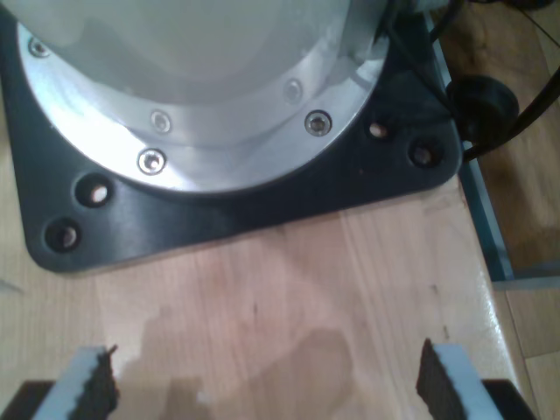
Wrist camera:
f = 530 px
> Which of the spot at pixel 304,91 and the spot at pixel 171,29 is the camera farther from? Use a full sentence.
In this photo, of the spot at pixel 304,91 and the spot at pixel 171,29, the more distant one is the spot at pixel 304,91.
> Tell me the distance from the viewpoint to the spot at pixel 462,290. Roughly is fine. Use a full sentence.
In camera coordinates, the spot at pixel 462,290 has a depth of 7 in.
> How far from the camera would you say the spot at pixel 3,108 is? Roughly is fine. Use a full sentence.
From the lens, the spot at pixel 3,108 is about 7 in away.
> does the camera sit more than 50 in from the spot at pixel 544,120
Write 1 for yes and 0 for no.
0
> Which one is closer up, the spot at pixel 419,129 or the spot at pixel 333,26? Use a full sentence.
Comparing the spot at pixel 419,129 with the spot at pixel 333,26, the nearer to the camera is the spot at pixel 333,26.
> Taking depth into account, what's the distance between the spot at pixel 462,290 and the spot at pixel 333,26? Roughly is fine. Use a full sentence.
The spot at pixel 462,290 and the spot at pixel 333,26 are 4 in apart.
